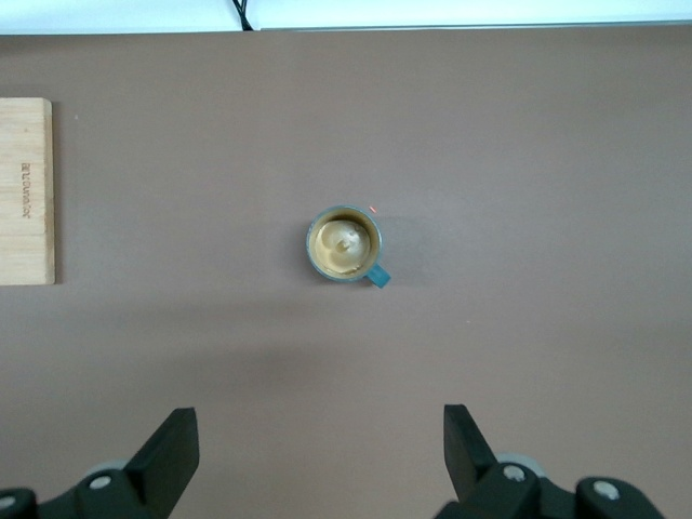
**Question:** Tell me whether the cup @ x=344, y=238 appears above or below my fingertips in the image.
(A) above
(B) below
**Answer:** A

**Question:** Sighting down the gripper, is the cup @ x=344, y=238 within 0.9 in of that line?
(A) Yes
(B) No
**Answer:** B

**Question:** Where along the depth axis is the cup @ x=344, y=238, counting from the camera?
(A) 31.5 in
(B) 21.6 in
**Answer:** B

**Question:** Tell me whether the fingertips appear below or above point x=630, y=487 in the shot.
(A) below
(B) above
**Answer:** B

